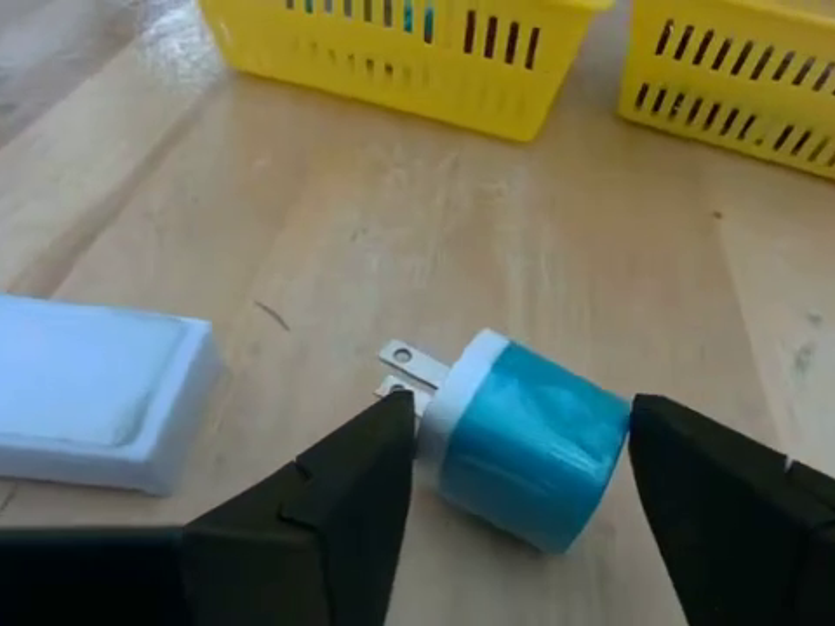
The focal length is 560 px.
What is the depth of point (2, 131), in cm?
17.7
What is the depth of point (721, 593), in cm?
7.4
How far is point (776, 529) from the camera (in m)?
0.063
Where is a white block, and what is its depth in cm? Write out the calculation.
Location: (58, 388)
Edges: (47, 478), (66, 305)
Span in the image = sqrt((66 - 47)**2 + (478 - 305)**2) = 174 px
Actual span ~ 3.6 cm
Distance = focal length * actual span / span in the image = 560 * 3.6 / 174 = 11.6 cm
